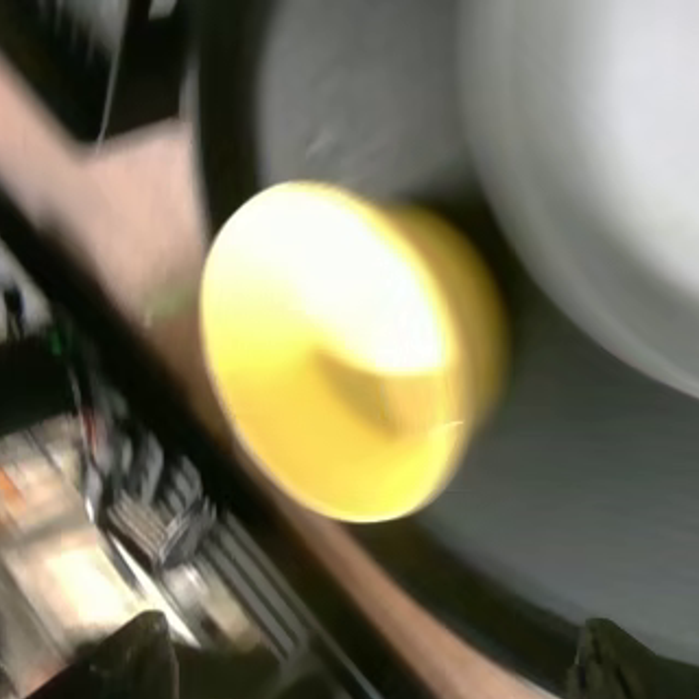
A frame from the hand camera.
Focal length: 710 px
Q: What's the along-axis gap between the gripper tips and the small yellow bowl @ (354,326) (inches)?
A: The small yellow bowl @ (354,326): 8.3 in.
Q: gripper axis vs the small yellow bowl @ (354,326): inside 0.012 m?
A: No.
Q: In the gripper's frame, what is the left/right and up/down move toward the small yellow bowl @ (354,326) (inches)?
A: Shift 0.3 in left and 1.1 in down.
